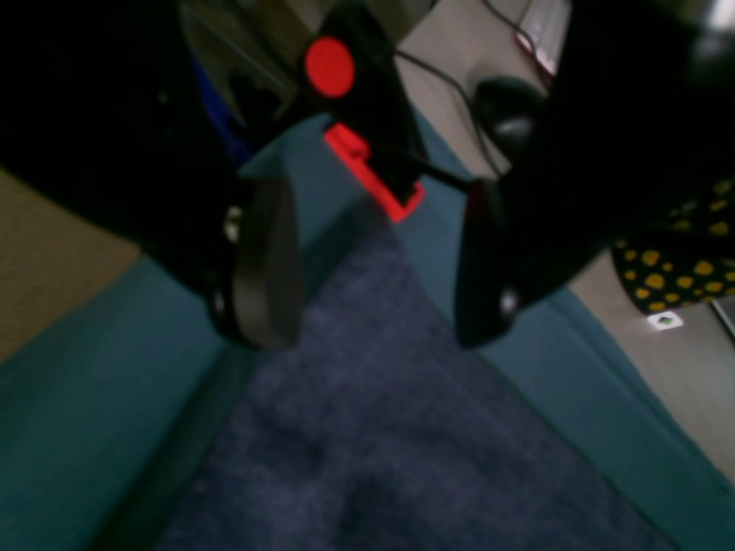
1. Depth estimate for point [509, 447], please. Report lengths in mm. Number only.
202
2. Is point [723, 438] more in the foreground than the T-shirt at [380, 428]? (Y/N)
N
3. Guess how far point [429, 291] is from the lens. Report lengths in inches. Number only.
8.1
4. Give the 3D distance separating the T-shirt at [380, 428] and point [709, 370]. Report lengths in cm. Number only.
49.1
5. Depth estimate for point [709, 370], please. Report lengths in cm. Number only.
46.2
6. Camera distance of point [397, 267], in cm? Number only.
19.4
